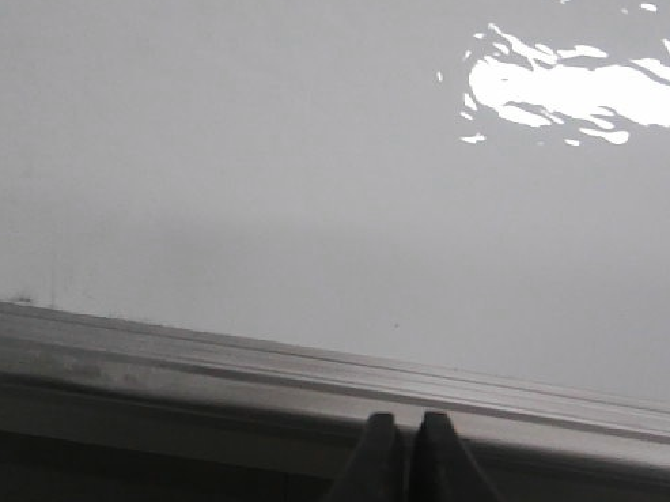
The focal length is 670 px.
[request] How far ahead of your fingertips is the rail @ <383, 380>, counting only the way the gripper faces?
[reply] Approx. 2.5 inches.
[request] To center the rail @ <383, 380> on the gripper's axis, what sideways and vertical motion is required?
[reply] Left: 0.2 inches and down: 0.8 inches.
